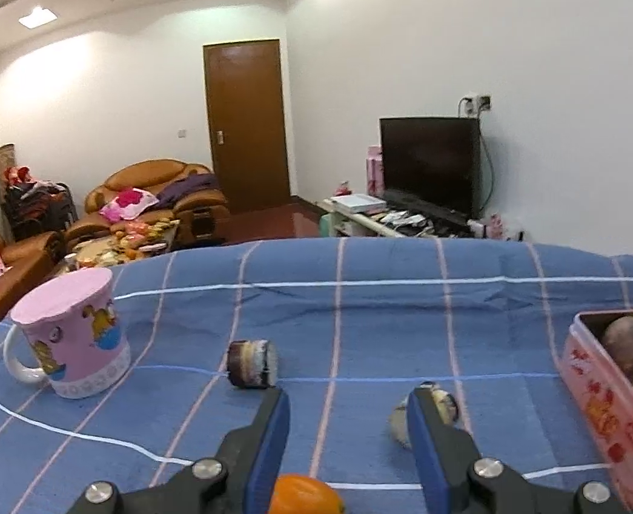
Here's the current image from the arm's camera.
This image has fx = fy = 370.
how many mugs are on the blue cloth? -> there's just one mug.
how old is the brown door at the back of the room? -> can't tell from the photo
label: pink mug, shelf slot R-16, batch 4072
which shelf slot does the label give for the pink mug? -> the label says it goes in shelf slot R-16.
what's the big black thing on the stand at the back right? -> a flat-screen tv
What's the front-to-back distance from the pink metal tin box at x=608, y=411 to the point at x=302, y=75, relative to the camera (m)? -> About 3.49 meters
